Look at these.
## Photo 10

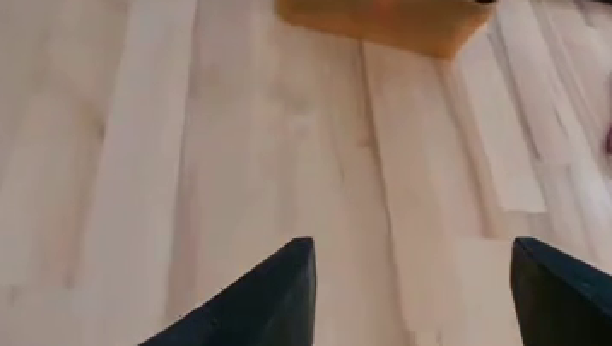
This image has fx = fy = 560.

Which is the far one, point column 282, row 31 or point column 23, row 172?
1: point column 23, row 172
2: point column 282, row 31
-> 2
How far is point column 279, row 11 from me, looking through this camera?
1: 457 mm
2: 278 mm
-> 1
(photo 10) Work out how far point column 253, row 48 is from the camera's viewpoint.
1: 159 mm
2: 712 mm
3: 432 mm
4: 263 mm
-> 3
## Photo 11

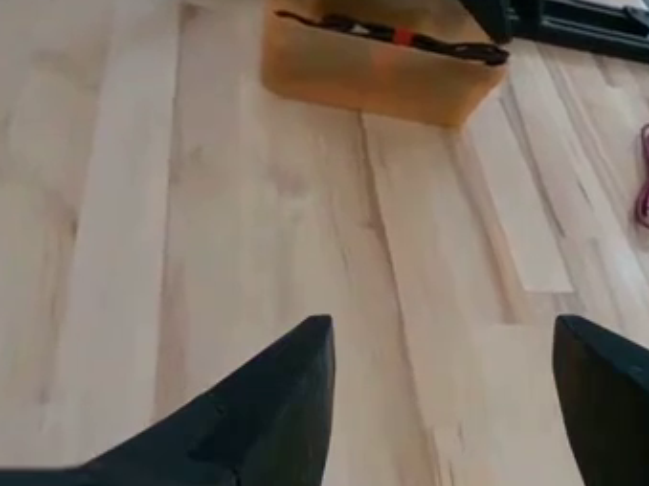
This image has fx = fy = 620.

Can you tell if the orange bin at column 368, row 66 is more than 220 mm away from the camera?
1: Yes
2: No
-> 1
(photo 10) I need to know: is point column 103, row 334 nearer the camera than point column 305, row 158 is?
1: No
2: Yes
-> 2
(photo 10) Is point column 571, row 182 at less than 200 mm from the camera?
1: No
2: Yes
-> 1
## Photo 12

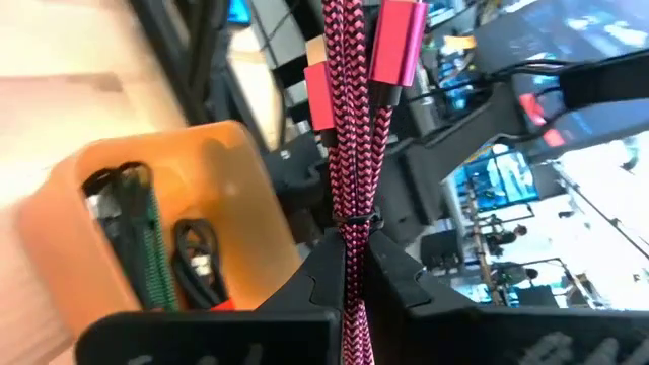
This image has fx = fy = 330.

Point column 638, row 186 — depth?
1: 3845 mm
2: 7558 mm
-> 1
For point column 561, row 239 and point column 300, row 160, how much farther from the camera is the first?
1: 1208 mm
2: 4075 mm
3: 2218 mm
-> 2
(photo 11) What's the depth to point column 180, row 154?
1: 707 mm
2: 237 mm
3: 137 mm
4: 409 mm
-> 4
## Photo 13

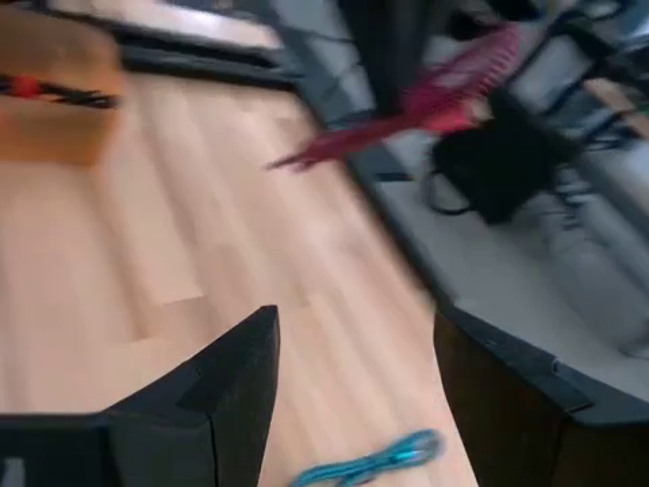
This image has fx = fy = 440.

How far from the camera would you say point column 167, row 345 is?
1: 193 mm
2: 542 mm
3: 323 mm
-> 3
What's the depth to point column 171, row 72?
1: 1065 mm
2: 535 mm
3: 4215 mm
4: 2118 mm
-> 2
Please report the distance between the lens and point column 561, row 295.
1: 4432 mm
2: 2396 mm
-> 2
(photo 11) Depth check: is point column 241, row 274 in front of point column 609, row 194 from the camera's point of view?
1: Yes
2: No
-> 1
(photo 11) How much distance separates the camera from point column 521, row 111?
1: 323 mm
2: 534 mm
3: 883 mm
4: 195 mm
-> 2
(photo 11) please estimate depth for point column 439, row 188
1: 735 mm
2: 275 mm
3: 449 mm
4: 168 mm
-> 3
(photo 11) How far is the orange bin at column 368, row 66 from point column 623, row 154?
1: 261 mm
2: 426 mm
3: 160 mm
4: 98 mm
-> 1
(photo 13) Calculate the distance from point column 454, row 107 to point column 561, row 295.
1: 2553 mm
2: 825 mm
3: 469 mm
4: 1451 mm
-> 1
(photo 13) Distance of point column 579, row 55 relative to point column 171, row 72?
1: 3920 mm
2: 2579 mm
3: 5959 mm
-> 2
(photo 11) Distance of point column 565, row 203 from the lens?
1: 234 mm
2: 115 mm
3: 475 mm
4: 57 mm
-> 3
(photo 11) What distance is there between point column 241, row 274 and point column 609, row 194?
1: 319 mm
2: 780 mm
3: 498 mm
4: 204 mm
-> 1
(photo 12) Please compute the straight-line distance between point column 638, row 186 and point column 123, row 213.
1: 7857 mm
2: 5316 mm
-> 2
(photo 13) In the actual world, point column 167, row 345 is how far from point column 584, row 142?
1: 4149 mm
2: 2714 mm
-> 2
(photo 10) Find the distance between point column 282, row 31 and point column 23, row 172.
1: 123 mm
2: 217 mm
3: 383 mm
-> 2
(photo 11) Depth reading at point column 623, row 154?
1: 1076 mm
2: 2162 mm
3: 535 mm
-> 3
